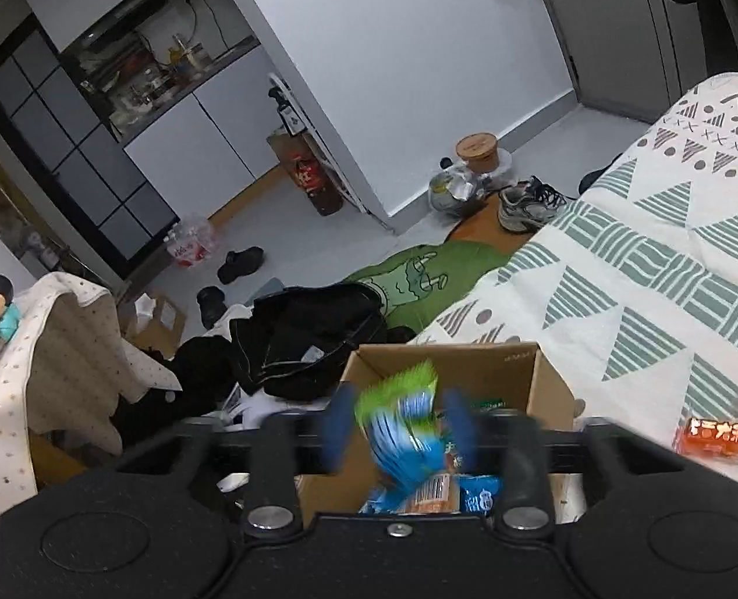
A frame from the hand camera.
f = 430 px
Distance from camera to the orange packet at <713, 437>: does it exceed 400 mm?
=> no
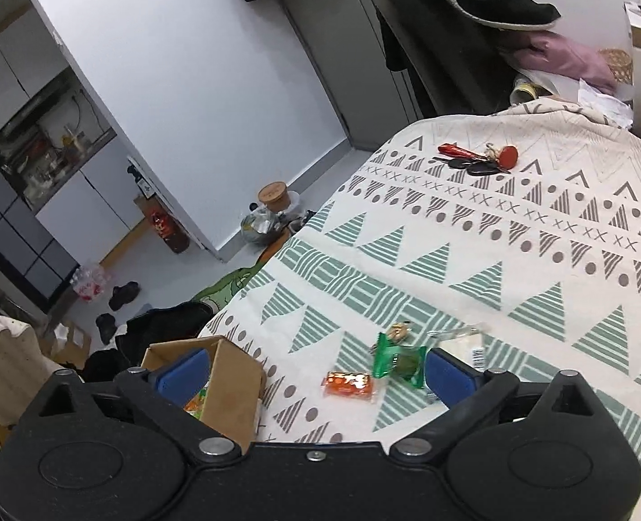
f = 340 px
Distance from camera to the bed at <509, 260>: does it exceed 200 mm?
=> yes
